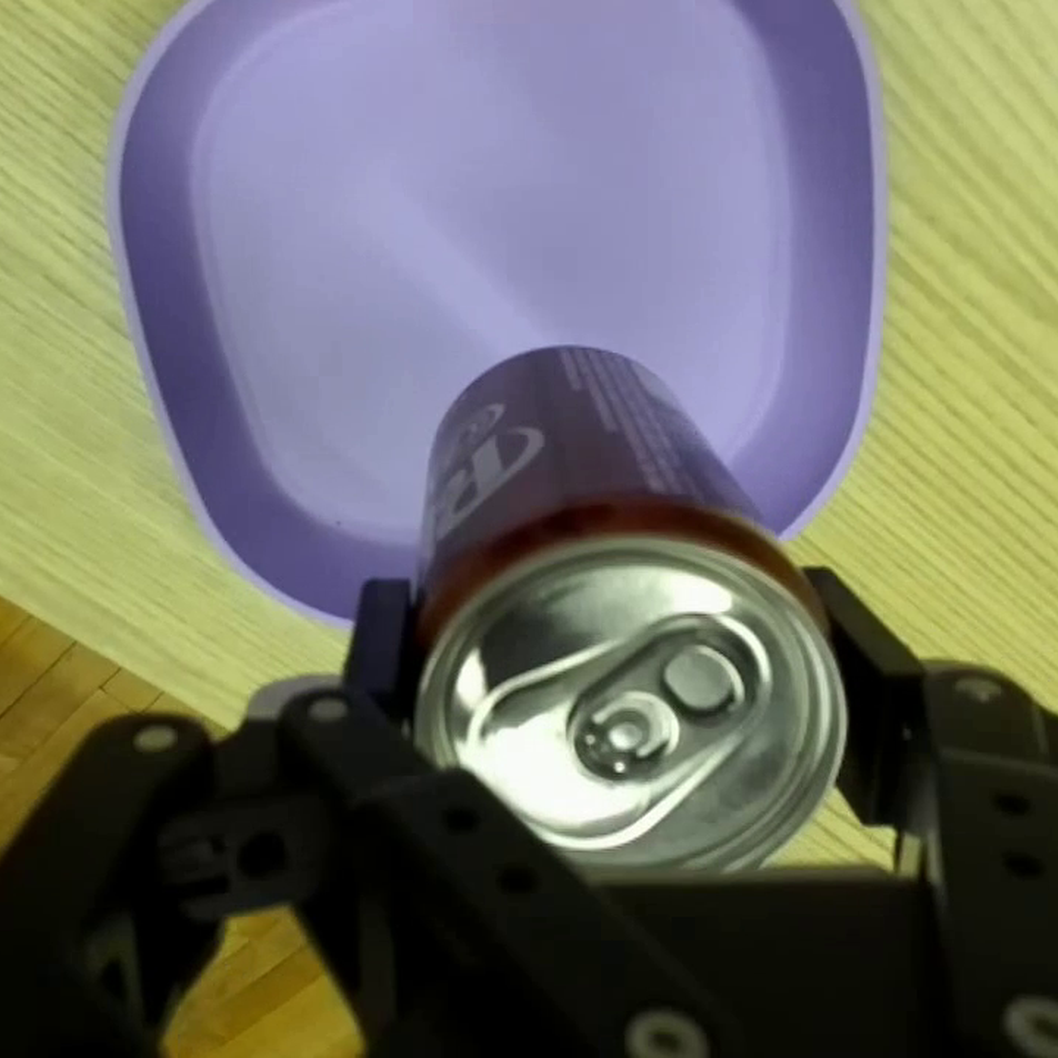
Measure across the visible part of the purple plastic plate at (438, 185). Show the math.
Physical size ~ 18.6 cm
Edges: (128, 310), (880, 310)
Size in the image = 880 - 128 = 752 px
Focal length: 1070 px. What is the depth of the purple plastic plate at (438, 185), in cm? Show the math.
Depth = focal length * physical size / size in the image = 1070 * 18.6 / 752 = 26.5 cm
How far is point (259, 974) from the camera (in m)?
1.53
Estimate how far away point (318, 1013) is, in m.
1.56
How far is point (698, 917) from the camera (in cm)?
9.0
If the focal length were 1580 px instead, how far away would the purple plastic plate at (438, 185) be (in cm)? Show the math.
Depth = focal length * physical size / size in the image = 1580 * 18.6 / 752 = 39.1 cm
